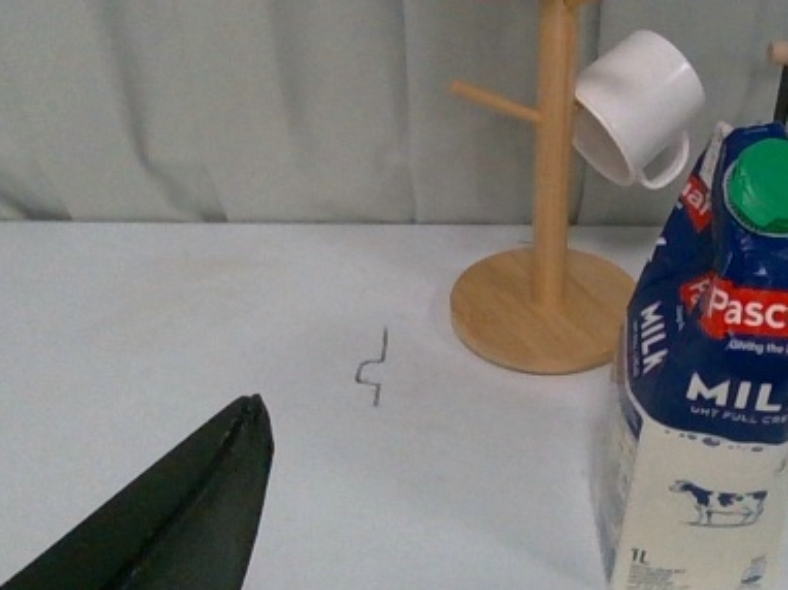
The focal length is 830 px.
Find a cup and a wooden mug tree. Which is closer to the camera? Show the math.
Cup: at (638, 95), depth: about 46.5 cm
Wooden mug tree: at (539, 310), depth: about 52.2 cm
Depths: 46.5 < 52.2
Closer to the camera: cup
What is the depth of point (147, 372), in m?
0.486
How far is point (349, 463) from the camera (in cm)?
42.9
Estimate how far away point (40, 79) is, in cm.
54.0
